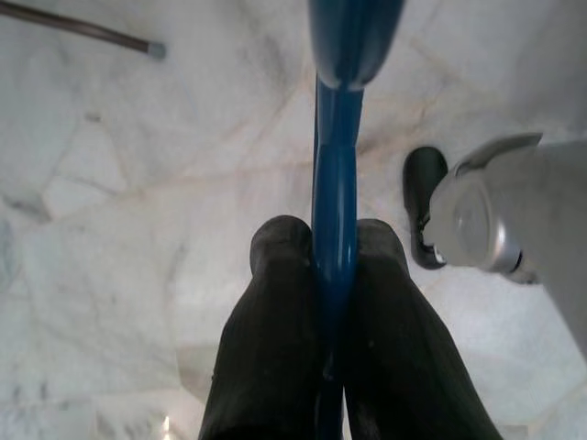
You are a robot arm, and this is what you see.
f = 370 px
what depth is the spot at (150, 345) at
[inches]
Around 29 in.

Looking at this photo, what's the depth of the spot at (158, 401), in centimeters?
Its depth is about 75 cm.

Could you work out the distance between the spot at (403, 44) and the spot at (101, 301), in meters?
About 0.73 m apart.

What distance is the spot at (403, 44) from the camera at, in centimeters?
Maybe 55 cm.

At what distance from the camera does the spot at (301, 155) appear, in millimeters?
The spot at (301, 155) sits about 611 mm away.

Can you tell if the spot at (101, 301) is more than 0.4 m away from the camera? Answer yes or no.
yes

